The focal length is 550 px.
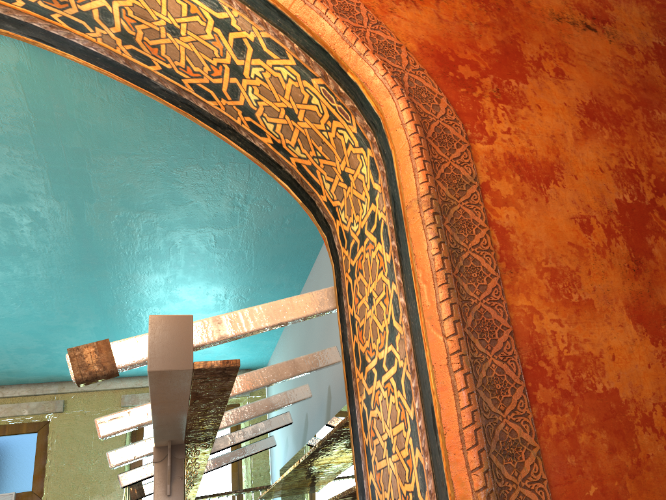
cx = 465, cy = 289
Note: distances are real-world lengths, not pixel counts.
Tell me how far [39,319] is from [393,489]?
5.90 metres

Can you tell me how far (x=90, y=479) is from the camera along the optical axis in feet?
25.4

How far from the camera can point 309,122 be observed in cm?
284

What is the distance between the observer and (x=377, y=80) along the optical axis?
2372 millimetres

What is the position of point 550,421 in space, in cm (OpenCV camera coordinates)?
(32, 50, 209)

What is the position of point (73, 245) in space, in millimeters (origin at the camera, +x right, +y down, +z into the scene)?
(-3558, -397, 5008)

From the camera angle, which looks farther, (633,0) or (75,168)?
(75,168)

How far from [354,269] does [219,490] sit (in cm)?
716

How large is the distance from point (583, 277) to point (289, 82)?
5.66 ft

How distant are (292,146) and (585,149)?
158 centimetres

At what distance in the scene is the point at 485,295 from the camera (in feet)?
7.15

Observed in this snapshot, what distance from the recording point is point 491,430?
195cm

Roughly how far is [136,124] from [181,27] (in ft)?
4.67

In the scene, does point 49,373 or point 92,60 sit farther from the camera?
point 49,373

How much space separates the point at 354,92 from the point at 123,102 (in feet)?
6.99

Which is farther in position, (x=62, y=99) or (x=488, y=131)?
(x=62, y=99)

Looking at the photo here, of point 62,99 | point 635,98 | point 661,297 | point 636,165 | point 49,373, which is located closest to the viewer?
point 661,297

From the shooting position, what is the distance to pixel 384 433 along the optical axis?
2.43m

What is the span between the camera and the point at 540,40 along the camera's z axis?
3.11m

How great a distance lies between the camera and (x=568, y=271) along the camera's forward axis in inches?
96.7

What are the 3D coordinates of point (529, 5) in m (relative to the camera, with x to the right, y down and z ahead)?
(0.33, -1.64, 3.20)

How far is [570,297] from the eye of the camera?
2.39 metres

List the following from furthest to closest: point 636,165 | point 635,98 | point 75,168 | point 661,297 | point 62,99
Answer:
point 75,168
point 62,99
point 635,98
point 636,165
point 661,297
